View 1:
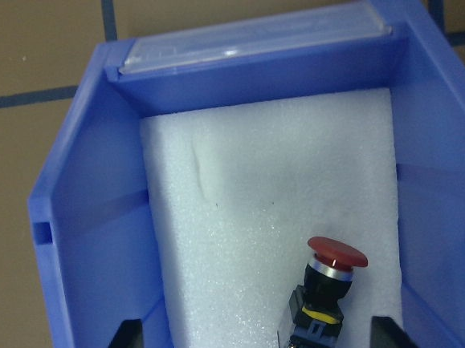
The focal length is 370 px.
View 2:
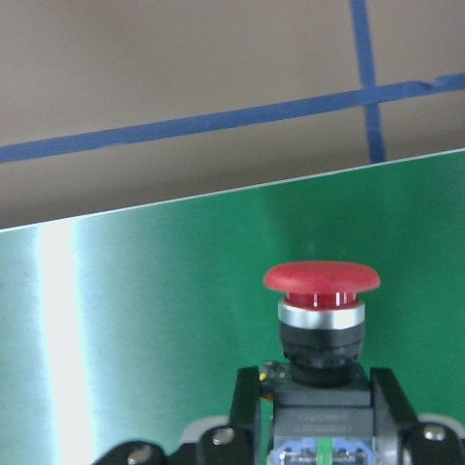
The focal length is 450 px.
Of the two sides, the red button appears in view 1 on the right.
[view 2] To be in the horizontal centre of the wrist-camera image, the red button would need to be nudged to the left.
